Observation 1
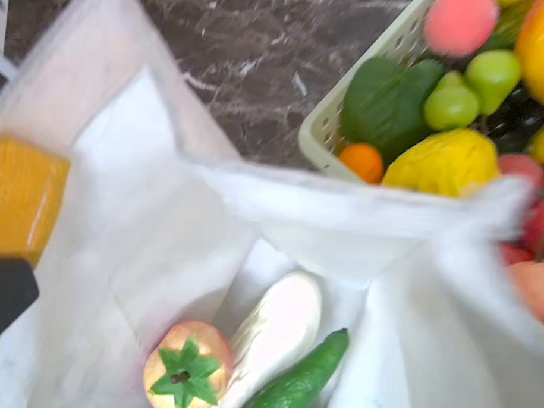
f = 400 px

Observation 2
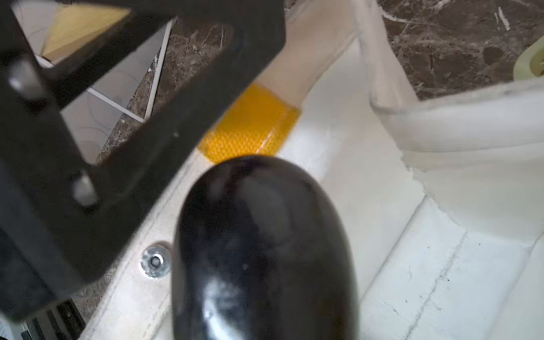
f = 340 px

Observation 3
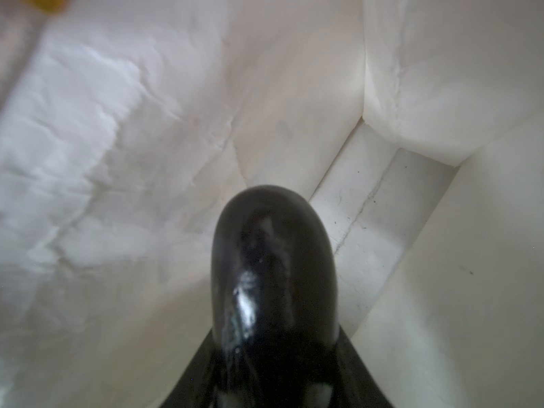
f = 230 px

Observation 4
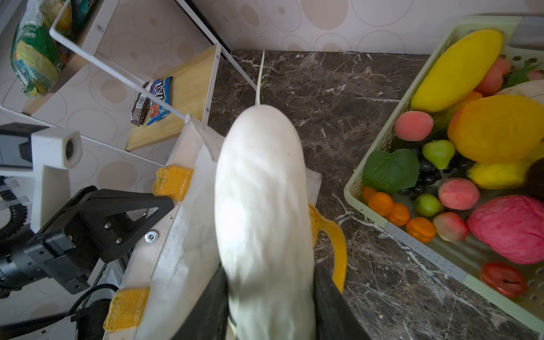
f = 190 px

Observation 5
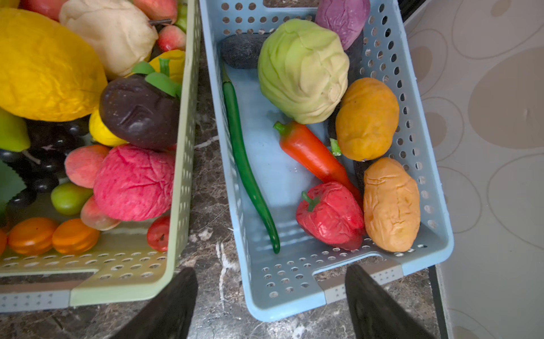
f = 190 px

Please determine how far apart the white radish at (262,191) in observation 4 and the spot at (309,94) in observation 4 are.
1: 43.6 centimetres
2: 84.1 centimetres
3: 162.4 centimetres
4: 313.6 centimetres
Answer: 1
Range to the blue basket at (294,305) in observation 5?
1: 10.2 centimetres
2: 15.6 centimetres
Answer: 2
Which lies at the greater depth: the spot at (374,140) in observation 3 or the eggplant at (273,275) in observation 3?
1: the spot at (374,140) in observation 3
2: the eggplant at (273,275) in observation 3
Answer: 1
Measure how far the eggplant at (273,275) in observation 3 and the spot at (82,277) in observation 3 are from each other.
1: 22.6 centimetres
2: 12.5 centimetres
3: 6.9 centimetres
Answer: 3
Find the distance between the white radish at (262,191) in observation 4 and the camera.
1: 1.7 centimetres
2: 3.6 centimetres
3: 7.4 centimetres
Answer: 3
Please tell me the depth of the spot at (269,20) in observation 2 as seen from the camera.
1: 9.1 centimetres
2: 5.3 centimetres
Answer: 1
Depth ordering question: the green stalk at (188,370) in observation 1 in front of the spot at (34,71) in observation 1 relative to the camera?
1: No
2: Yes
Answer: 1
